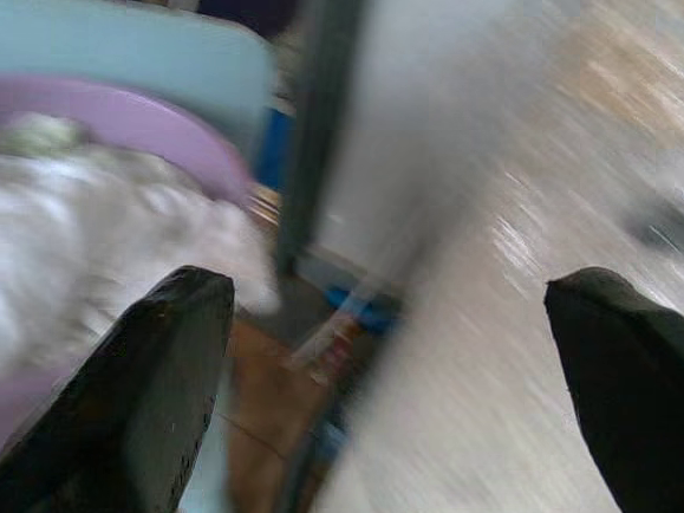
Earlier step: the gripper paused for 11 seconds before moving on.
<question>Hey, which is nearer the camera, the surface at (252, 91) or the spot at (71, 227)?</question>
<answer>the spot at (71, 227)</answer>
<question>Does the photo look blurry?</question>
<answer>Yes, quite blurry.</answer>
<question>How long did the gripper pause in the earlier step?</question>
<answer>11 seconds</answer>
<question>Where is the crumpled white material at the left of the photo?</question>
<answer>It is in the purple basin.</answer>
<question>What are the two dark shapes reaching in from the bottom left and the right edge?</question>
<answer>They are the fingers of the gripper.</answer>
